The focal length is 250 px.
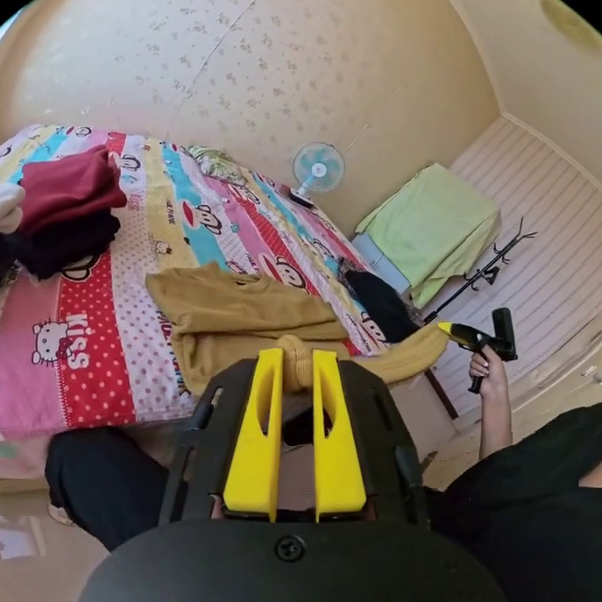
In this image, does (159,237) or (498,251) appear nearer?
(159,237)

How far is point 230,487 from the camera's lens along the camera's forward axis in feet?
0.178

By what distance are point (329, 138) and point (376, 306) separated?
149.9 centimetres

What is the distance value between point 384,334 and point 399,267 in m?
1.486

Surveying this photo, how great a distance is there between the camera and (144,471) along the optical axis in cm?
26.3

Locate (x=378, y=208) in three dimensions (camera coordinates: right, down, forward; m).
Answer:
(0.782, -0.977, 2.465)

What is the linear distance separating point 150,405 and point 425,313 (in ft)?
8.556

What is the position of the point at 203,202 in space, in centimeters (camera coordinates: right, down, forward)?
(-37.7, -40.1, 92.2)

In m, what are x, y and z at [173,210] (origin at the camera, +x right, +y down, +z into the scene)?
(-0.418, -0.317, 0.753)

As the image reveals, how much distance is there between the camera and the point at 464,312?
2.212m

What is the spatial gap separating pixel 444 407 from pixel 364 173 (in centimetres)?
256.2

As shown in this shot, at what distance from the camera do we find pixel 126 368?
31.9cm

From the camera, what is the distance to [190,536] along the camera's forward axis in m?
0.036

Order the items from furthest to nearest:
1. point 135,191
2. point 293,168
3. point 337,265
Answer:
point 293,168 → point 337,265 → point 135,191

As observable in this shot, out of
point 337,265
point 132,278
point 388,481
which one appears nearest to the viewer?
point 388,481

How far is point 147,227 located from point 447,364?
9.238ft

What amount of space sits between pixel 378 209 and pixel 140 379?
2603 mm

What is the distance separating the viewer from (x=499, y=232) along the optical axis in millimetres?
1970

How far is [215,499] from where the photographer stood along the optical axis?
5.1 centimetres

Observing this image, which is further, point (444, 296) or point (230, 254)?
point (444, 296)

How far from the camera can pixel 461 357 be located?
7.467 ft

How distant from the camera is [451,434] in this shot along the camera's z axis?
2023 mm

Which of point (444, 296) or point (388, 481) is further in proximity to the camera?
point (444, 296)
